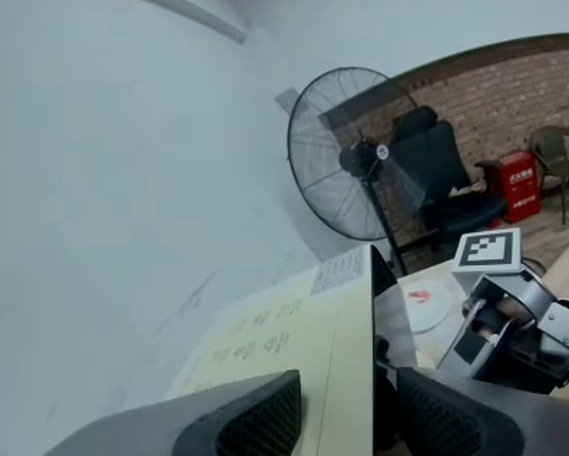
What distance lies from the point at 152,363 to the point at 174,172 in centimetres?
40.4

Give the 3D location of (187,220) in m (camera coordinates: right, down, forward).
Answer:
(-0.219, -0.021, 0.495)

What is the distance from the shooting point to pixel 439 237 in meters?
1.096

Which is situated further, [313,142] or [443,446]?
[313,142]

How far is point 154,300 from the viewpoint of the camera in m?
0.355

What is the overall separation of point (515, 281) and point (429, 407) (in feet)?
0.475

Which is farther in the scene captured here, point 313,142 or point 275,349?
point 313,142

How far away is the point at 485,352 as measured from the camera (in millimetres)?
96

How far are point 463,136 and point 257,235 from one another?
1603 millimetres

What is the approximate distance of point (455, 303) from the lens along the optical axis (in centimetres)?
33.1

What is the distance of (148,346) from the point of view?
307 millimetres

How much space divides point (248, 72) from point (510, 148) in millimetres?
1859

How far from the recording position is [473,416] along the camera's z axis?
29 mm

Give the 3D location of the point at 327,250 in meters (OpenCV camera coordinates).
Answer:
(0.206, 0.106, 1.035)

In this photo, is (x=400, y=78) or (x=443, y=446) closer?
(x=443, y=446)

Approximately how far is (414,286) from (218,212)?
53.3cm

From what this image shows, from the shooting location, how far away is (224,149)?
28.38 inches

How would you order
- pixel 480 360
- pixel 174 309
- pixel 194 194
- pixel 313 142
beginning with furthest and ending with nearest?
pixel 313 142 → pixel 194 194 → pixel 174 309 → pixel 480 360

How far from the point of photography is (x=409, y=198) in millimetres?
948

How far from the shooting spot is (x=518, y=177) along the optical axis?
90.1 centimetres

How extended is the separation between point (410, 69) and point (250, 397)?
1.688 m

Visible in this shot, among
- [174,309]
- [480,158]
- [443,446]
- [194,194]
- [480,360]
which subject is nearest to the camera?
[443,446]

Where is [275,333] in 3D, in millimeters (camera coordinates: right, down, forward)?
(-8, 66, 129)
